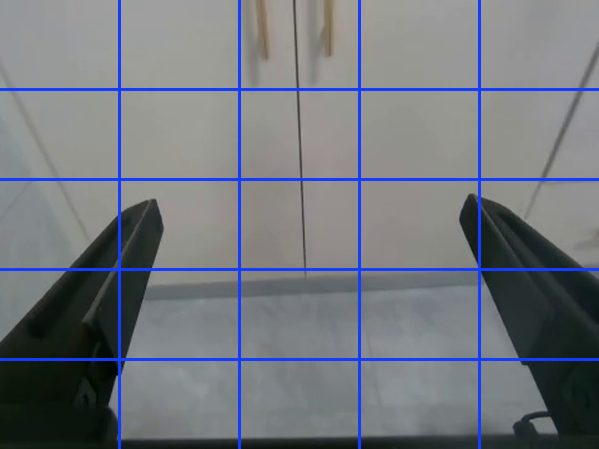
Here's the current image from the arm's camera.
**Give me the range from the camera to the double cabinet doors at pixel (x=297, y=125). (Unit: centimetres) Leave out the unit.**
55.8

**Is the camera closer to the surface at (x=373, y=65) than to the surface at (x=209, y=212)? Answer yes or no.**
yes

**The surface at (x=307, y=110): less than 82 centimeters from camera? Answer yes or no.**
yes

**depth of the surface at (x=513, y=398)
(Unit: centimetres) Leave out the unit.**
68.6

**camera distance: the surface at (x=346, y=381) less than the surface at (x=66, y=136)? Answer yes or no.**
no

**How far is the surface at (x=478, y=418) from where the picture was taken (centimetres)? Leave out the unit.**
66.3

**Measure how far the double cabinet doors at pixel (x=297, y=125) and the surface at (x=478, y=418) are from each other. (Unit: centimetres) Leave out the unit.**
54.8

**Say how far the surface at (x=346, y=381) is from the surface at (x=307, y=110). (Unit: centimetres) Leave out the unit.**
46.7

